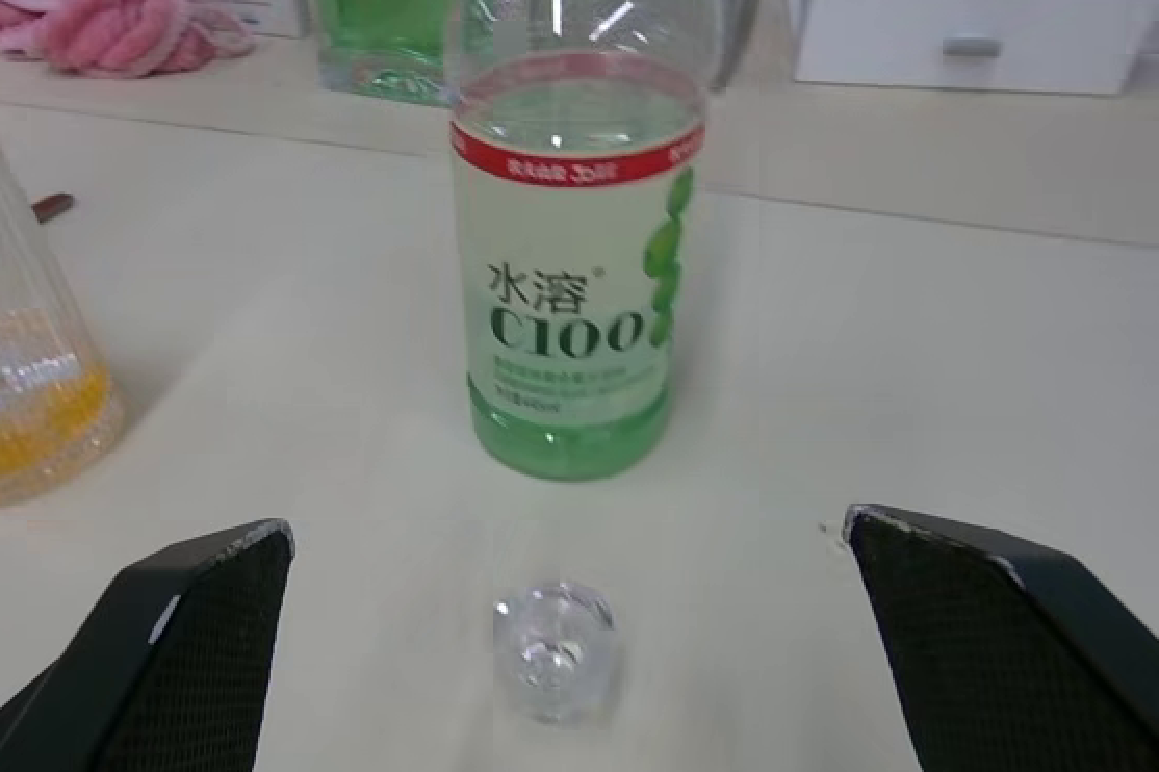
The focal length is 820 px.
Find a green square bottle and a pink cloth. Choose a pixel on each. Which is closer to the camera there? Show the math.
Green square bottle: at (579, 86), depth: about 17.2 cm
Pink cloth: at (92, 30), depth: about 47.6 cm
Depths: 17.2 < 47.6
Closer: green square bottle
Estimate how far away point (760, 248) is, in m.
0.336
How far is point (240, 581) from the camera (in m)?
0.083
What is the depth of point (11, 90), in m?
0.490
